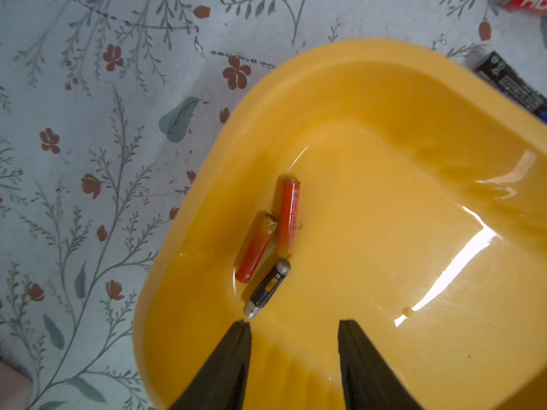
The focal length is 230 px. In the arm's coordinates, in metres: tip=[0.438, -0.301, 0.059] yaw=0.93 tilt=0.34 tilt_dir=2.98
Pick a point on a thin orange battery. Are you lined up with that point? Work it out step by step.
Thin orange battery: pixel (262, 236)
Going straight down, the gripper lands at: (313, 277)
Offset right in the picture ≈ -0.030 m
Offset up in the picture ≈ 0.024 m
Picture right, in the arm's axes = (cos(yaw), sin(yaw)) = (cos(0.93), sin(0.93)) = (0.598, 0.802)
Picture up, in the arm's axes = (-sin(yaw), cos(yaw)) = (-0.802, 0.598)
Move = offset right × picture right + offset up × picture up = -0.030 × (0.598, 0.802) + 0.024 × (-0.802, 0.598) = (-0.037, -0.010) m
New position = tip + move = (0.438, -0.301) + (-0.037, -0.010) = (0.401, -0.311) m
Length of the move = √((-0.037)² + (-0.010)²) = 0.038 m
Lined up (within 0.02 m)? 0.038 ≥ 0.02, so no
